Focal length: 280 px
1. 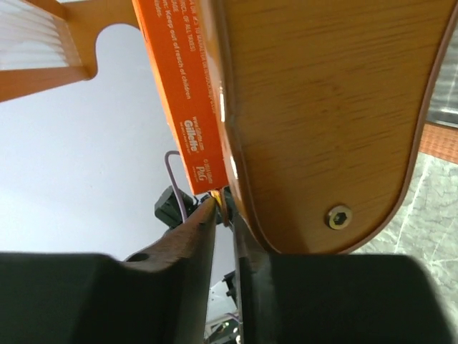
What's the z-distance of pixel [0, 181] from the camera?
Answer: 79.4 centimetres
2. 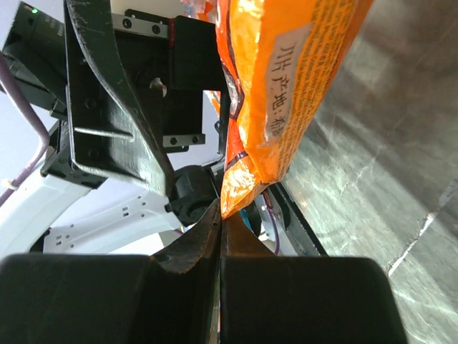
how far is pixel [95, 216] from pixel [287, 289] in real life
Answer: 45.7 centimetres
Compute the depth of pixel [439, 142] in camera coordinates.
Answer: 8.8 centimetres
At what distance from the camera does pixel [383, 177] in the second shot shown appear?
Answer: 12.7 centimetres
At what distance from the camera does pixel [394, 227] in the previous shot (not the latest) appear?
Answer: 27.5 centimetres
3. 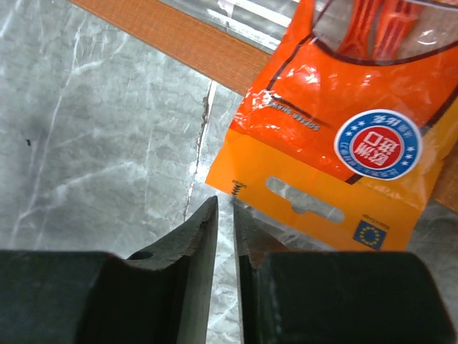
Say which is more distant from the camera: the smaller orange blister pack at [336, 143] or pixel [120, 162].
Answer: pixel [120, 162]
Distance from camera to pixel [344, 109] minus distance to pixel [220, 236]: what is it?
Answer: -7.5 centimetres
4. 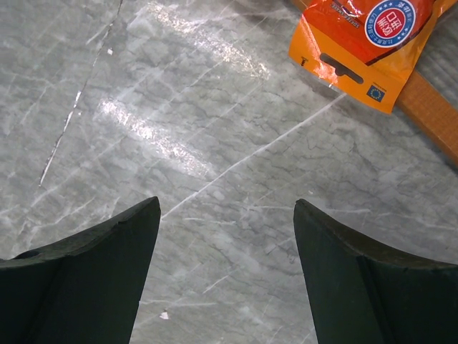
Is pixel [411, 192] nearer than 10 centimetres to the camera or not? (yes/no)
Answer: no
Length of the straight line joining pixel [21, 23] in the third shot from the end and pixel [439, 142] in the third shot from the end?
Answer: 25.6 centimetres
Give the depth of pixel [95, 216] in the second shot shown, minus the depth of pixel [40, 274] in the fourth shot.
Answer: 36.7 centimetres
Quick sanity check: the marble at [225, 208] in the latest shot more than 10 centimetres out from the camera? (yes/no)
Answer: yes
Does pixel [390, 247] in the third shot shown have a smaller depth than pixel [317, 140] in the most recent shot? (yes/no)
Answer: yes
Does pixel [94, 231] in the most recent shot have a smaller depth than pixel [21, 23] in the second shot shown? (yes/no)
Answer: yes
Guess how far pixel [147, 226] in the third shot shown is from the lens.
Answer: 18.8 centimetres
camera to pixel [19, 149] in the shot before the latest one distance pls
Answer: 23.2 centimetres
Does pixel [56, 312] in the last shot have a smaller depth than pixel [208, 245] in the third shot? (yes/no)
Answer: yes
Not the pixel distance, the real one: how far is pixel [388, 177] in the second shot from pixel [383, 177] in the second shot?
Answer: 0.3 centimetres
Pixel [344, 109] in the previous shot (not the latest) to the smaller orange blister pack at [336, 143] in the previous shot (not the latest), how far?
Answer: 1.1 centimetres
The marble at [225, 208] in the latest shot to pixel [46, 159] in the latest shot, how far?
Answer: 18.0 centimetres
